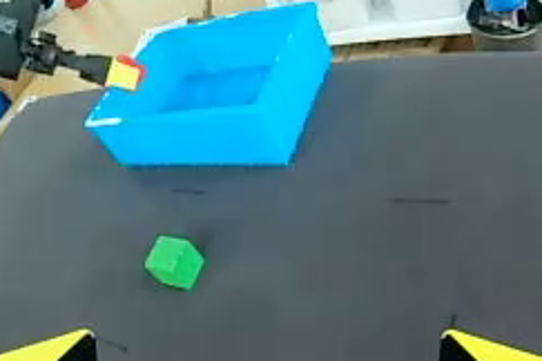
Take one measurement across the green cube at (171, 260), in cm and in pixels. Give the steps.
Actual span ≈ 4.3 cm
Endpoints: (150, 252), (200, 271)
Apparent span = √((200 − 150)² + (271 − 252)²) = 53 px
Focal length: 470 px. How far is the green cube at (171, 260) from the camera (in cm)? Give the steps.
Distance from the camera = focal length × actual span ÷ apparent span = 470 × 4.3 ÷ 53 = 38.1 cm
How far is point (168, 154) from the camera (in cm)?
46.9
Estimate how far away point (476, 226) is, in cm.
30.8
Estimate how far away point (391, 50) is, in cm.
165.0
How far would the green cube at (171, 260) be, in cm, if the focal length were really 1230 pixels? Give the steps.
Distance from the camera = focal length × actual span ÷ apparent span = 1230 × 4.3 ÷ 53 = 99.8 cm
